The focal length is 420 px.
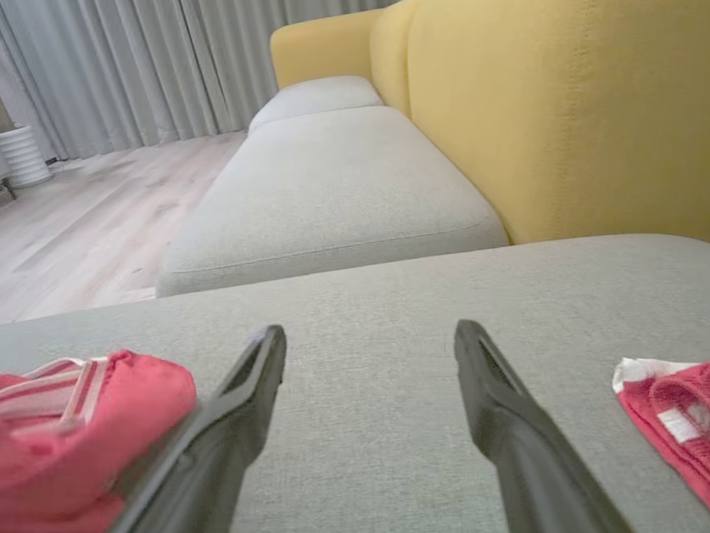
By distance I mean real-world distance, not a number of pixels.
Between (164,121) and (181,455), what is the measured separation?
4.102 metres

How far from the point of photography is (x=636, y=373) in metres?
0.249

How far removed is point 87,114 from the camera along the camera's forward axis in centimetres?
357.6

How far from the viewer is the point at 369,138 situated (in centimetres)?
107.4

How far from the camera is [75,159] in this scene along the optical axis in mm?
3696

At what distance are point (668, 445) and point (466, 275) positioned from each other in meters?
0.231

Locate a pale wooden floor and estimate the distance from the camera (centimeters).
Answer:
(33, 220), 225.2 centimeters

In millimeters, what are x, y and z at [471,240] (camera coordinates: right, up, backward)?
(177, 38, -640)

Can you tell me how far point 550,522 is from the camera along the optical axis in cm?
5.9

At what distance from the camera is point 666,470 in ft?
0.703

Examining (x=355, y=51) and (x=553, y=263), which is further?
(x=355, y=51)

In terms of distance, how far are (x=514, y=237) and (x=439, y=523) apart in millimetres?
545

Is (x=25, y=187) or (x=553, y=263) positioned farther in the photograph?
(x=25, y=187)

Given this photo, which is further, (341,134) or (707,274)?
(341,134)

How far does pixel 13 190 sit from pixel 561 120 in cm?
342.7

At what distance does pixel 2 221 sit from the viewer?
7.686ft

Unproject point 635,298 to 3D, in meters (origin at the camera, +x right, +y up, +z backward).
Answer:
(0.240, -0.027, -0.349)

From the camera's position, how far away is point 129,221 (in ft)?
6.520

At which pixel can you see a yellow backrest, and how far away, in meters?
[584, 92], 0.512 meters
